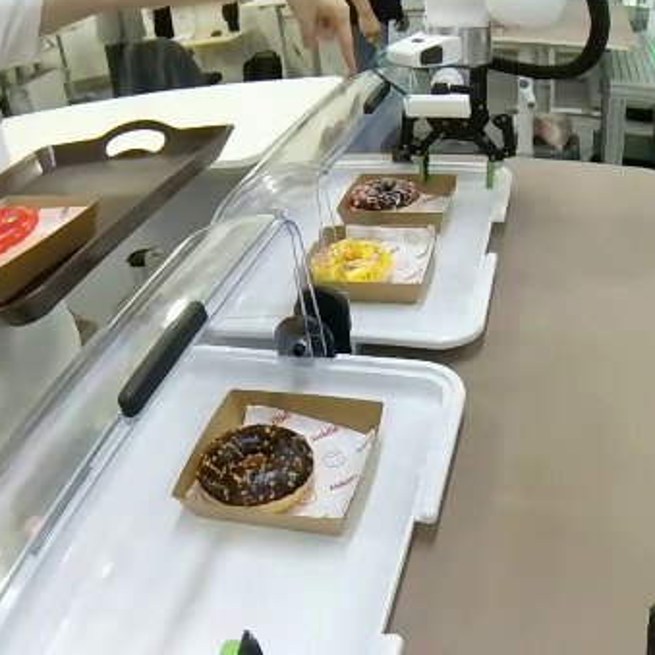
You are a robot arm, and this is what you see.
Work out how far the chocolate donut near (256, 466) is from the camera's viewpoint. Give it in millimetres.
539

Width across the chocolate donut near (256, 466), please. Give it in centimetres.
9.0

